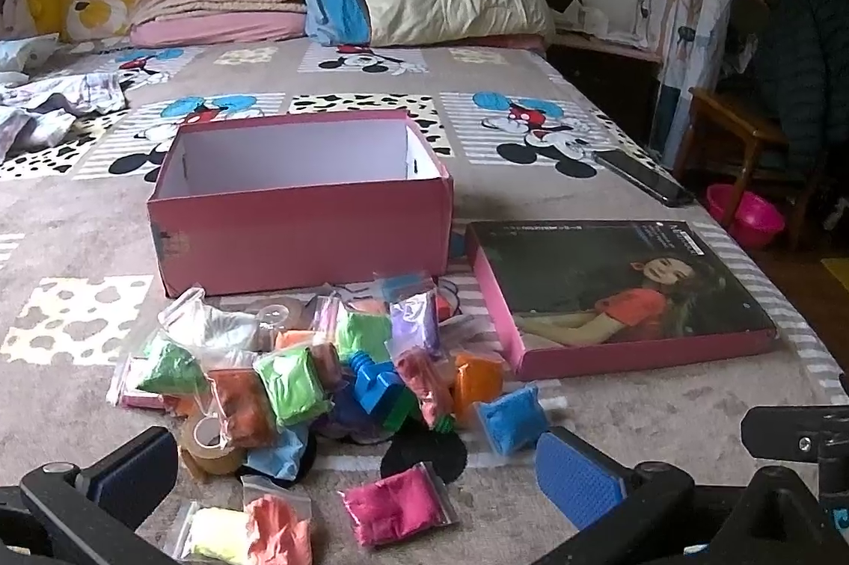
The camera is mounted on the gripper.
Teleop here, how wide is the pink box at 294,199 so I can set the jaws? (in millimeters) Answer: 273 millimeters.
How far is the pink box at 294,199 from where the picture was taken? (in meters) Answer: 0.480 meters.
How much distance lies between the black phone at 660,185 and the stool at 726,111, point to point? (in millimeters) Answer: 1070 millimeters.
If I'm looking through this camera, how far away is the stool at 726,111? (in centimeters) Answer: 141.2 centimeters.
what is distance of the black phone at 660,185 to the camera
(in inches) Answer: 28.8 inches.
